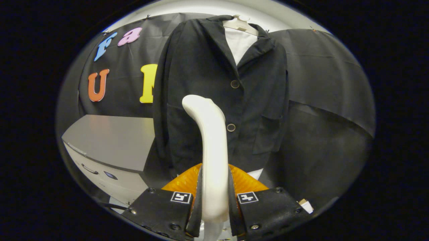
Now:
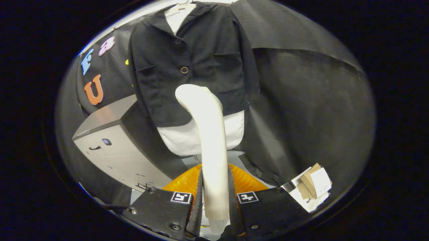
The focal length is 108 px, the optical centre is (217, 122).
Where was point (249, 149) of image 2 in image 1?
hidden
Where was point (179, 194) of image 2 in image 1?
on the gripper
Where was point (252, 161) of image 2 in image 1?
hidden
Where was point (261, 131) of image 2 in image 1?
hidden
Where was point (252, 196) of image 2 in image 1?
on the gripper
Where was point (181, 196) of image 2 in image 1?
on the gripper
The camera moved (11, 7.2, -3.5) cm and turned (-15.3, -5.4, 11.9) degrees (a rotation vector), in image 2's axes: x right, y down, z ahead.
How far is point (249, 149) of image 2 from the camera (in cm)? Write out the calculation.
Match in image 1: hidden, so can't triangulate
Estimated depth ≈ 115.3 cm
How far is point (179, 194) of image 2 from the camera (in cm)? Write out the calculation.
Match in image 1: it moves with the camera, so can't triangulate
Estimated depth ≈ 6.1 cm
